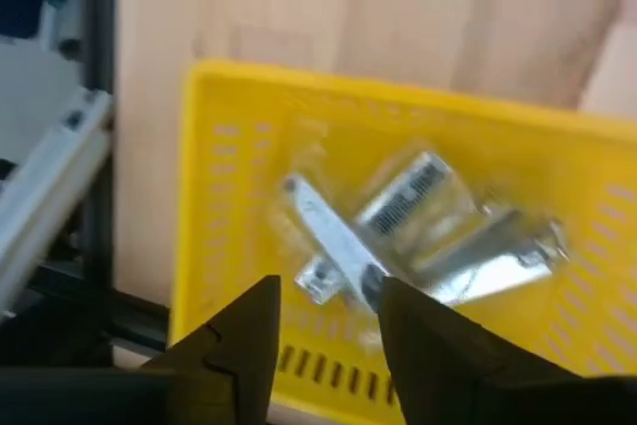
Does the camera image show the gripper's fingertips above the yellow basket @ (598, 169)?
No.
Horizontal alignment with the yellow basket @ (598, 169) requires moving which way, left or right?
Right, I think.
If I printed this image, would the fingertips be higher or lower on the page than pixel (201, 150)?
In the image, the fingertips appear lower than pixel (201, 150).
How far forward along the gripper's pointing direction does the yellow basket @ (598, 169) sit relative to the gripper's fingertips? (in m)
Approximately 0.04 m.
